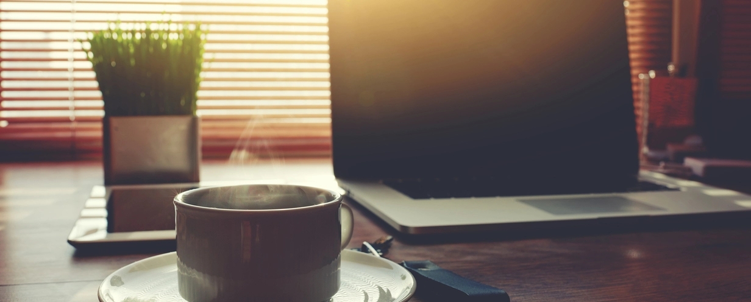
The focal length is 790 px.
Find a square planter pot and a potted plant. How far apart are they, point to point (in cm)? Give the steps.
Square planter pot: pixel (151, 149), depth ~ 80.5 cm
Potted plant: pixel (149, 100), depth ~ 80.5 cm
Difference in the image plane ~ 5.0 cm
Depth difference = 80.5 - 80.5 = 0.0 cm
Total distance = sqrt(difference in the image plane**2 + depth difference**2) = sqrt(5.0**2 + 0.0**2) = 5.0 cm
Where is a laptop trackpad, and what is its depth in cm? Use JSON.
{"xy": [589, 205], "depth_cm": 64.2}
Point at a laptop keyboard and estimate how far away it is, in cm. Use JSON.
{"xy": [505, 187], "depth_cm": 72.8}
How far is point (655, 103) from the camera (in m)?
1.046
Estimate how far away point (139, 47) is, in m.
0.794
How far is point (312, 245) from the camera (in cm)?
44.1
